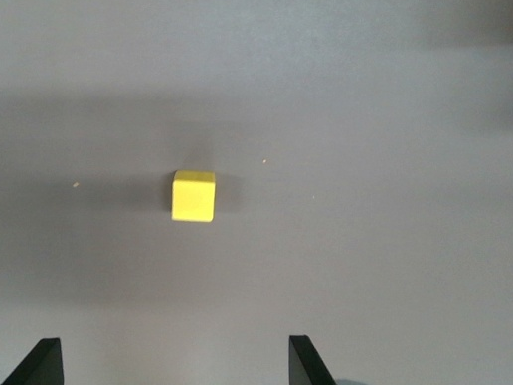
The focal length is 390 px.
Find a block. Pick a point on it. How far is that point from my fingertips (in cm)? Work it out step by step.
Where the fingertips would meet: pixel (176, 343), depth ≈ 16.4 cm
Block: pixel (193, 195), depth ≈ 45.1 cm
Ahead = object depth - fingertip depth = 45.1 - 16.4 = 28.7 cm
Right of the fingertips ≈ 0.1 cm
Down from the fingertips ≈ -6.9 cm
Straight-line distance = sqrt(ahead^2 + right^2 + down^2) = sqrt(28.7^2 + 0.1^2 + (-6.9)^2) = 29.5 cm
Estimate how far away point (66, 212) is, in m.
0.52
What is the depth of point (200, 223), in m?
0.52
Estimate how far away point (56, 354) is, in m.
0.15
